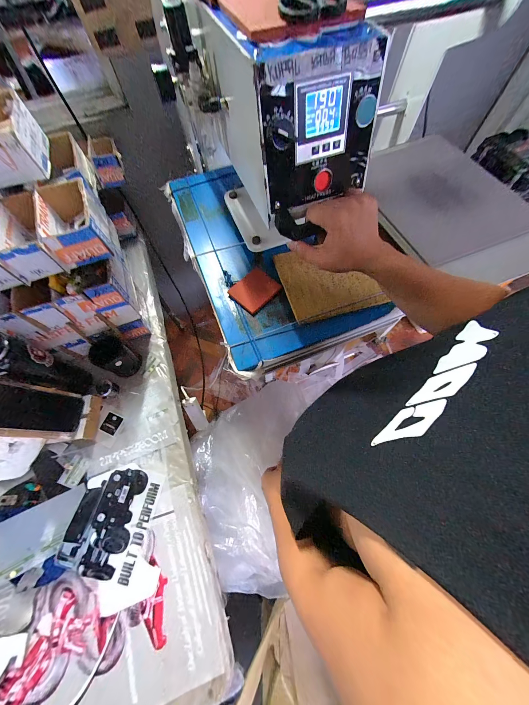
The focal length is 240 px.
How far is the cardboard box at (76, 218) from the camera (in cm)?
49.6
